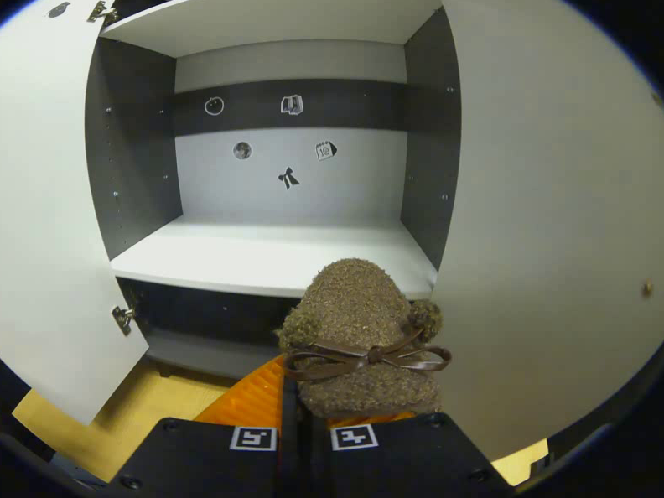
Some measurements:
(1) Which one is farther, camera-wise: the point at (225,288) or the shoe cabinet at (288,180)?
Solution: shoe cabinet at (288,180)
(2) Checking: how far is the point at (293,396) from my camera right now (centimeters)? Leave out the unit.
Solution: 9.5
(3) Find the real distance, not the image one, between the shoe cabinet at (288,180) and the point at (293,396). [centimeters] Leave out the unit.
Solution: 49.6
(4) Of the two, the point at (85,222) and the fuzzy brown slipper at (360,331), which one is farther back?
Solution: point at (85,222)
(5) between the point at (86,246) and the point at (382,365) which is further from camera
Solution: point at (86,246)
